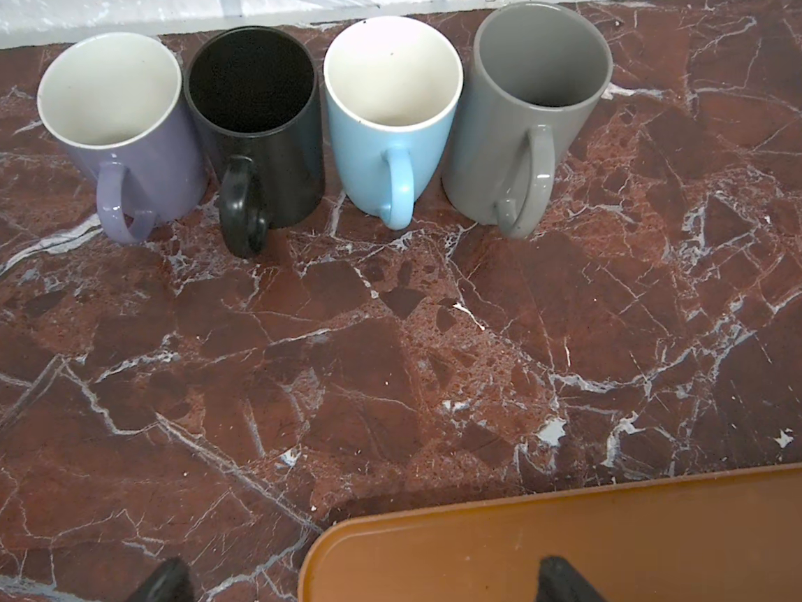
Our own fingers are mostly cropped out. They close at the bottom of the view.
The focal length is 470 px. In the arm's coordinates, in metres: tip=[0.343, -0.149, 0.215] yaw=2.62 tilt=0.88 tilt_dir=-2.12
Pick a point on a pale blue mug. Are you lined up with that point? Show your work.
Pale blue mug: at (392, 64)
Spot straight below the gripper: (347, 554)
Gap right in the image: about 0.026 m
Gap up in the image: about 0.277 m
Image right, in the arm's axes = (cos(yaw), sin(yaw)) = (cos(2.62), sin(2.62)) = (-0.867, 0.498)
Image up, in the arm's axes = (-sin(yaw), cos(yaw)) = (-0.498, -0.867)
Move = gap right * image right + gap up * image up = 0.026 * (-0.867, 0.498) + 0.277 * (-0.498, -0.867) = (-0.160, -0.227) m
Goal = tip + move = (0.343, -0.149) + (-0.160, -0.227) = (0.183, -0.376) m
Distance to move = sqrt((-0.160)^2 + (-0.227)^2) = 0.278 m
Lined up (within 0.02 m)? 0.278 >= 0.02, so no
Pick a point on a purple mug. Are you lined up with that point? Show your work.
Purple mug: at (112, 111)
Spot straight below the gripper: (347, 554)
Gap right in the image: about -0.169 m
Gap up in the image: about 0.266 m
Image right, in the arm's axes = (cos(yaw), sin(yaw)) = (cos(2.62), sin(2.62)) = (-0.867, 0.498)
Image up, in the arm's axes = (-sin(yaw), cos(yaw)) = (-0.498, -0.867)
Move = gap right * image right + gap up * image up = -0.169 * (-0.867, 0.498) + 0.266 * (-0.498, -0.867) = (0.014, -0.315) m
Goal = tip + move = (0.343, -0.149) + (0.014, -0.315) = (0.357, -0.464) m
Distance to move = sqrt(0.014^2 + (-0.315)^2) = 0.315 m
Lined up (within 0.02 m)? 0.315 >= 0.02, so no
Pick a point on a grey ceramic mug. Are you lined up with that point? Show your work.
Grey ceramic mug: at (541, 67)
Spot straight below the gripper: (347, 554)
Gap right in the image: about 0.123 m
Gap up in the image: about 0.270 m
Image right, in the arm's axes = (cos(yaw), sin(yaw)) = (cos(2.62), sin(2.62)) = (-0.867, 0.498)
Image up, in the arm's axes = (-sin(yaw), cos(yaw)) = (-0.498, -0.867)
Move = gap right * image right + gap up * image up = 0.123 * (-0.867, 0.498) + 0.270 * (-0.498, -0.867) = (-0.241, -0.173) m
Goal = tip + move = (0.343, -0.149) + (-0.241, -0.173) = (0.102, -0.322) m
Distance to move = sqrt((-0.241)^2 + (-0.173)^2) = 0.297 m
Lined up (within 0.02 m)? 0.297 >= 0.02, so no
